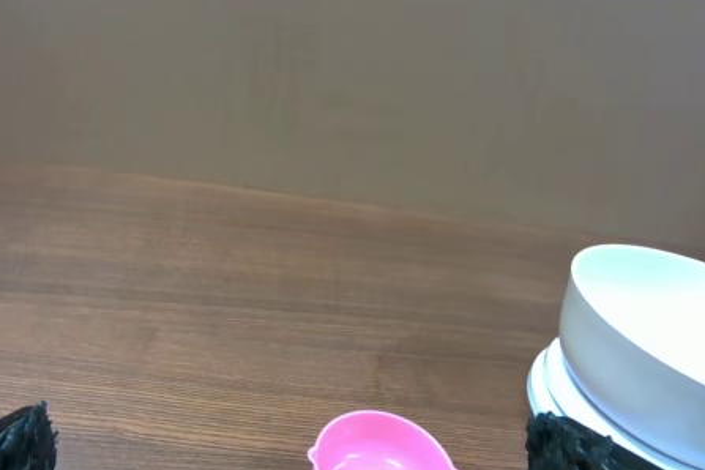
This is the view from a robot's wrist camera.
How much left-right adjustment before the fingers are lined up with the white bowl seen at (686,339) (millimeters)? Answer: For the white bowl seen at (686,339): 273 millimeters to the right.
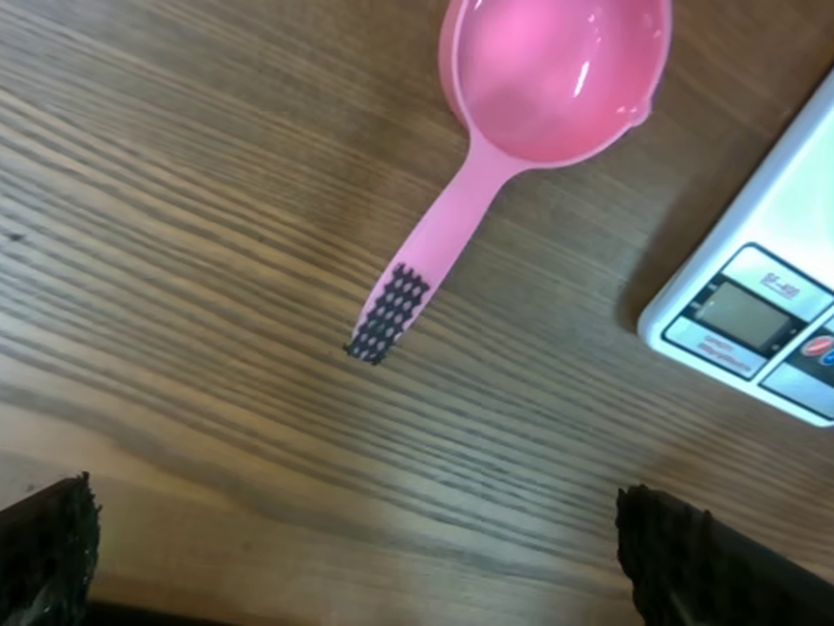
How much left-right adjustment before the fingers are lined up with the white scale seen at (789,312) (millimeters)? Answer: For the white scale seen at (789,312): 194 millimeters to the right.
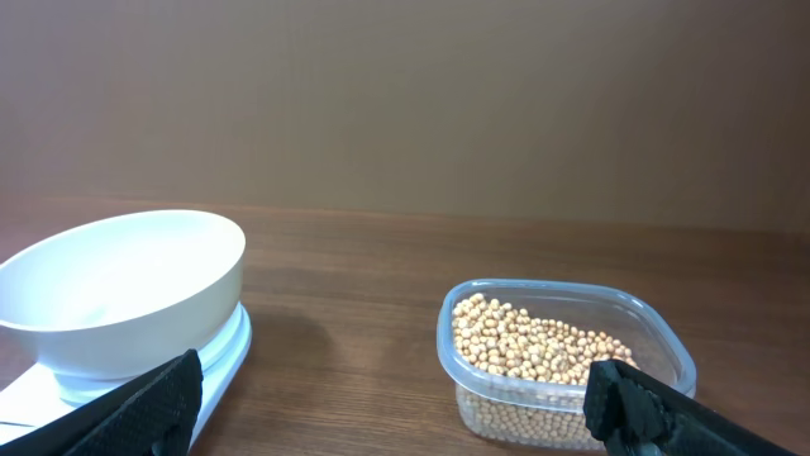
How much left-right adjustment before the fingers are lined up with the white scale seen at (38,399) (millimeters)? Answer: For the white scale seen at (38,399): 252 millimeters to the left.
